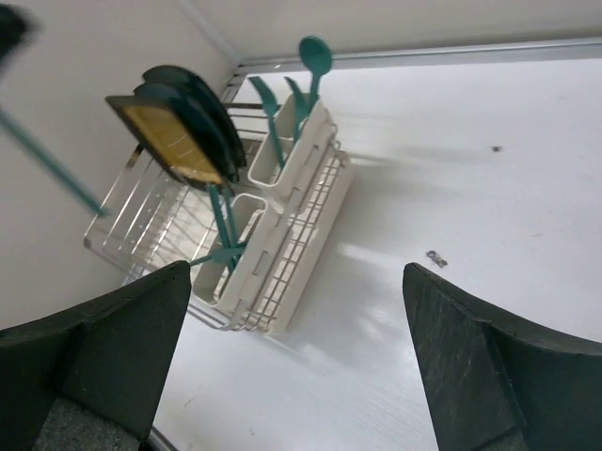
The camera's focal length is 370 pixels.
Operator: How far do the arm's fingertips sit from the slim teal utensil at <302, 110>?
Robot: 29.0 cm
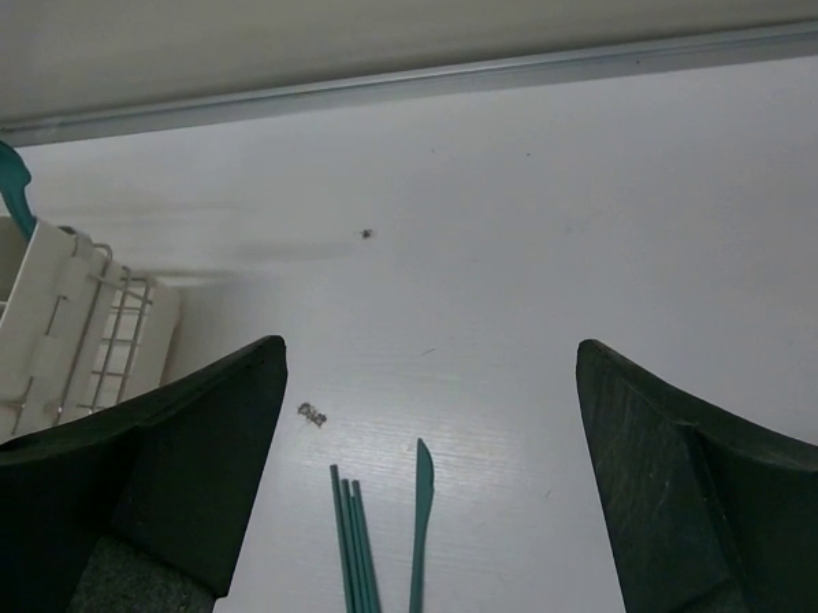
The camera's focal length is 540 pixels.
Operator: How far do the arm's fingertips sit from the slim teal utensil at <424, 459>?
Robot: 29.2 cm
